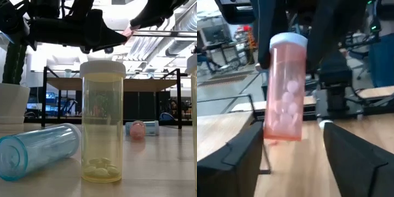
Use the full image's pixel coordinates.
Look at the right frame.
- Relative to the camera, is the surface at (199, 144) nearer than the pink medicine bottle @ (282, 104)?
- No
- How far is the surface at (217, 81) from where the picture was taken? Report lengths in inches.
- Roughly 175.4 in.
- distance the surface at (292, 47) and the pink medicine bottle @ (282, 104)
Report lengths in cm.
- It's about 3.6 cm.
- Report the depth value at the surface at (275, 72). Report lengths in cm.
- 11.0 cm, roughly.
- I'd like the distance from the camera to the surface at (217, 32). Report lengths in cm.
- Depth: 480.0 cm.
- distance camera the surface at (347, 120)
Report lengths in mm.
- Looks like 503 mm.
